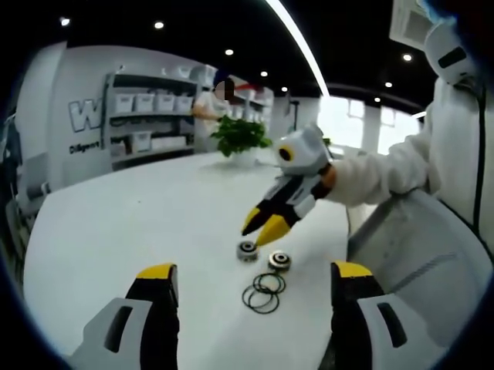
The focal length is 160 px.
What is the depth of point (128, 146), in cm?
184.7
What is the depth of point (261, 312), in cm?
18.0
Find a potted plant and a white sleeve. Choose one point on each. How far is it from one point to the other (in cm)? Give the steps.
Potted plant: at (239, 136), depth ≈ 87.0 cm
White sleeve: at (367, 179), depth ≈ 25.3 cm
Gap across the image ≈ 39.1 cm
Depth gap = 87.0 - 25.3 = 61.7 cm
Distance = √(gap across the image² + depth gap²) = √(39.1² + 61.7²) = 73.0 cm
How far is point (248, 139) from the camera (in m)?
0.873
